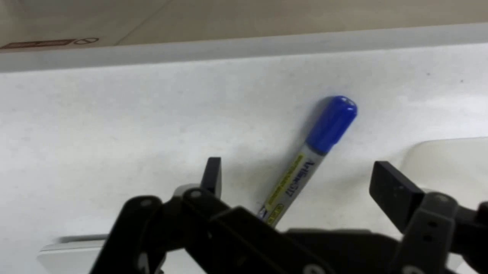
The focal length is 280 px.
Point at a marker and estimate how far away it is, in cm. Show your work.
Position in the image: (339, 113)
Opposite edges: (297, 154), (317, 167)
Size in pixels = sqrt((317 - 297)^2 + (167 - 154)^2) = 24 px
Real size ≈ 1.6 cm
Depth = focal length * real size / size in pixels = 280 * 1.6 / 24 = 18.7 cm
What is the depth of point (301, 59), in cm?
16.9
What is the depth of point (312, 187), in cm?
23.0
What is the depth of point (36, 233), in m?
0.25
